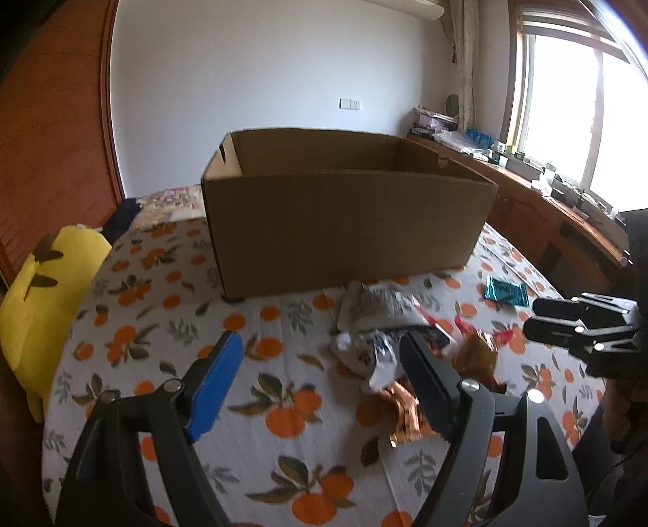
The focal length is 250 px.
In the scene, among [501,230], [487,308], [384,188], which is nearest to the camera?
[384,188]

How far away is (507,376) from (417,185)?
0.201 m

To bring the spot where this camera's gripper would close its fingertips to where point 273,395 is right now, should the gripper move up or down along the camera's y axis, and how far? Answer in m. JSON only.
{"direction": "down", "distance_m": 0.057}

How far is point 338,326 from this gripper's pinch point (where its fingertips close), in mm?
86

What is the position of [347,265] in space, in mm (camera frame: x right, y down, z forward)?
(25, -3, 239)

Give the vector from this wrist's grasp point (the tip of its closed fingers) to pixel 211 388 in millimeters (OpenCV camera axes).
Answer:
(-39, 8, -56)

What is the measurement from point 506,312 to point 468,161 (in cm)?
157.0

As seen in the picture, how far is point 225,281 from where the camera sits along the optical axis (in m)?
0.212

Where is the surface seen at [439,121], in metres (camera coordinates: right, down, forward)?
(0.982, -1.227, 1.643)

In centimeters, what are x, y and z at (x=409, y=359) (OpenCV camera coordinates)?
(3.9, 4.0, 10.1)

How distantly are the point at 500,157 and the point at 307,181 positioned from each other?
1841mm

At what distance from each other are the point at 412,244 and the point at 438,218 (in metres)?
0.039

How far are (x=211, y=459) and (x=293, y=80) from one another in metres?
2.055

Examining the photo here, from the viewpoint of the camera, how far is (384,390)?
0.523ft

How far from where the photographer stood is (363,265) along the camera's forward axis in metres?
0.245

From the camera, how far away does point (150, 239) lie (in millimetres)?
302

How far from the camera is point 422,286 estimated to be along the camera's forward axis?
10.52 inches

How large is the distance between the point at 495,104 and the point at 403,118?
2.805 ft

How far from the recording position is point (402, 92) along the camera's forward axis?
167.4 centimetres

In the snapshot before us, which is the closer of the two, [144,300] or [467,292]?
[144,300]

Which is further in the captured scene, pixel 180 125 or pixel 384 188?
pixel 180 125

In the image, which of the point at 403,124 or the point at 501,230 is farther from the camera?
the point at 403,124

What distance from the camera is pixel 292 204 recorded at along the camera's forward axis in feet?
0.589

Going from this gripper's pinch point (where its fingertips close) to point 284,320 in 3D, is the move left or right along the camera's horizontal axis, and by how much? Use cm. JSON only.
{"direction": "left", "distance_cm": 3.3}

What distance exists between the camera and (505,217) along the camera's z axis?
118.1 centimetres

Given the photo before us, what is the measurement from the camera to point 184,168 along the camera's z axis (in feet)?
5.467

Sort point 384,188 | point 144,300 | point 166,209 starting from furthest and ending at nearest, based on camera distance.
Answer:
point 166,209
point 144,300
point 384,188
